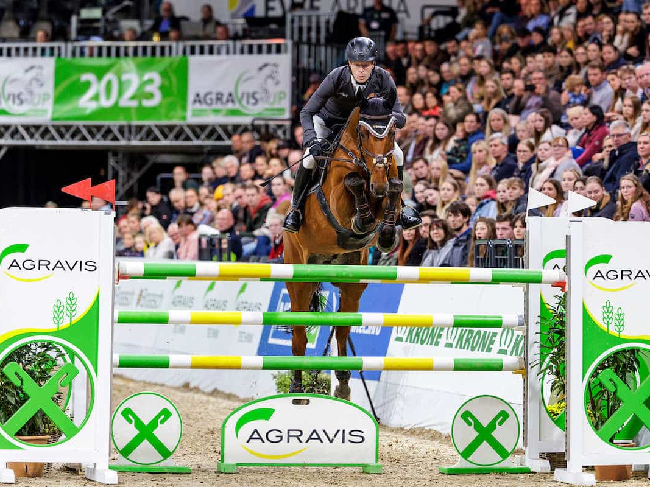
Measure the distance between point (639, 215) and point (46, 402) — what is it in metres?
7.07

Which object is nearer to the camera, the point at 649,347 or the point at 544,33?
the point at 649,347

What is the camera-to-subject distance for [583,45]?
904 inches

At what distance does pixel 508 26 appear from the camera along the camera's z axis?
27.0 meters

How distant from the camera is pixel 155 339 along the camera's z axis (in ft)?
77.2

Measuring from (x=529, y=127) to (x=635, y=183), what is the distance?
506 centimetres

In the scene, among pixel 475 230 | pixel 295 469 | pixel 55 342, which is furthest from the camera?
pixel 475 230

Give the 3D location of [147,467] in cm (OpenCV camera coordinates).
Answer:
(-95, 120, 1098)

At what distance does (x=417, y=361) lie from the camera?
11.0m

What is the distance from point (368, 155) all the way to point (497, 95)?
11942mm

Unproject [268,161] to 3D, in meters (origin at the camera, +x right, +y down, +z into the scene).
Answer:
(-0.78, -1.14, 28.47)

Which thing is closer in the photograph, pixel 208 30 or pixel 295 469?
pixel 295 469

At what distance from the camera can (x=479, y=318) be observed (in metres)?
11.3

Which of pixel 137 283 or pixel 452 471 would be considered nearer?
pixel 452 471

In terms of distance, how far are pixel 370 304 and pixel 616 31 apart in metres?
6.60

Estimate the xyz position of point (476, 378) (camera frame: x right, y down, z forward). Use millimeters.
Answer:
(1081, 970, 14665)

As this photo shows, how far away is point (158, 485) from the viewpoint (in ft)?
33.6

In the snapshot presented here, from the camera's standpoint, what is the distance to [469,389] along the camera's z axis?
1472 cm

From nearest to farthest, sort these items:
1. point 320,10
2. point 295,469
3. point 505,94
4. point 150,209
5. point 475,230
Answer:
point 295,469 → point 475,230 → point 505,94 → point 150,209 → point 320,10

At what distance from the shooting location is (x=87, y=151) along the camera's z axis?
43.4 metres

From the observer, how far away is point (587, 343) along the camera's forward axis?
1080 centimetres

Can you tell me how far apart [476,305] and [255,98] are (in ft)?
57.7

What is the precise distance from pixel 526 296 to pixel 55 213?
116 inches
